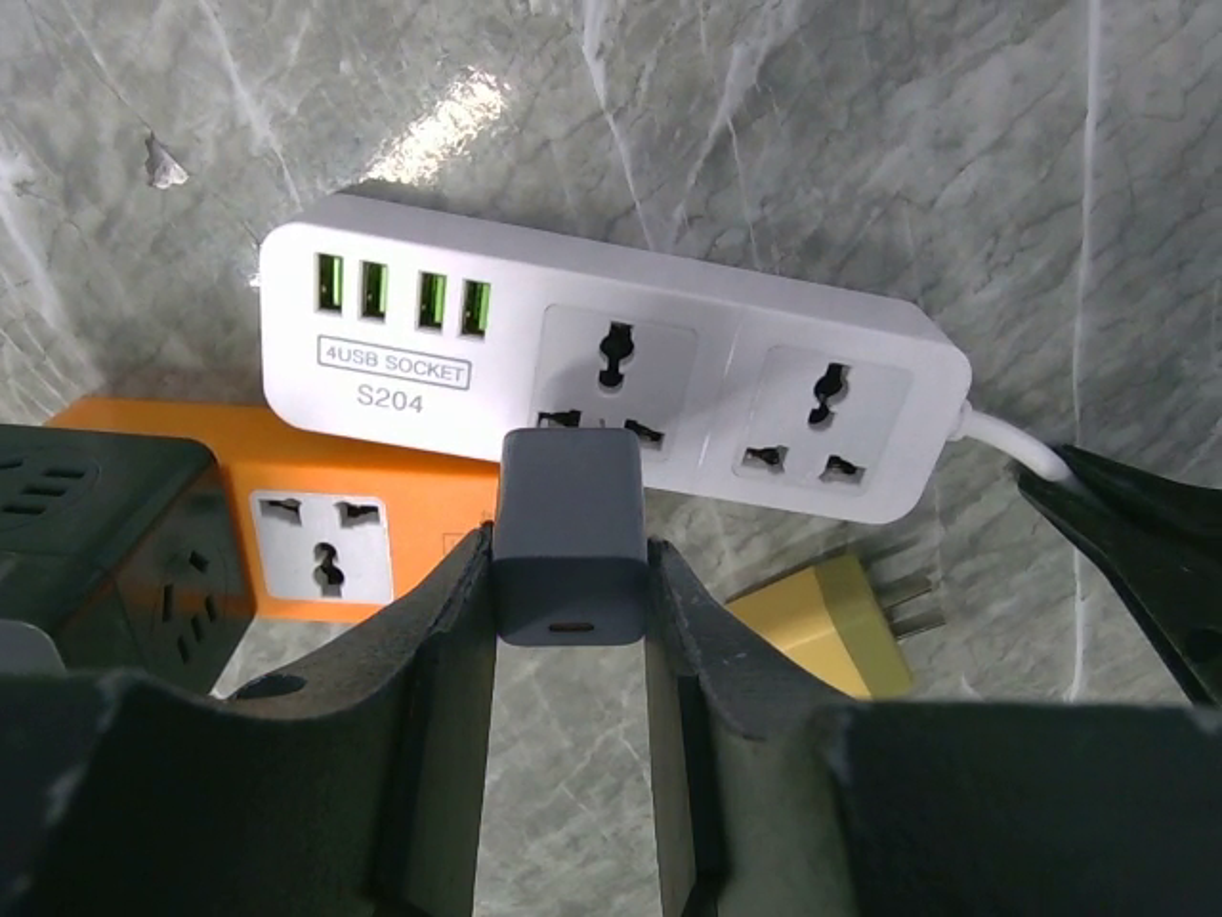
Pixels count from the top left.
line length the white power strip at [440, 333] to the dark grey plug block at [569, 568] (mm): 66
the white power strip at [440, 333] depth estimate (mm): 164
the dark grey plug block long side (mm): 42
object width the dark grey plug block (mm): 26
